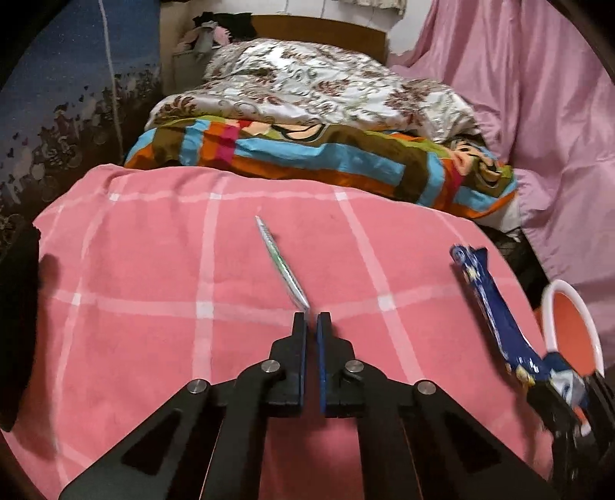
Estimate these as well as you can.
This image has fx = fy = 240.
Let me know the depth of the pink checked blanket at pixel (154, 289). Close to 4.7 inches.
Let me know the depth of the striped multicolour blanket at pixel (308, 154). Close to 18.1 inches.
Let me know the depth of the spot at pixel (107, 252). Close to 4.9 inches.
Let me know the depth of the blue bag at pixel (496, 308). Close to 4.4 inches.
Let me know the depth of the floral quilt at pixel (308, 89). Close to 26.6 inches.
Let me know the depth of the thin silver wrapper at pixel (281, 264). Close to 5.7 inches.
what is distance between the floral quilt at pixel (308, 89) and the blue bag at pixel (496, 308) Straight line: 33.6 inches.
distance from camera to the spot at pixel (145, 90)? That's 33.5 inches.
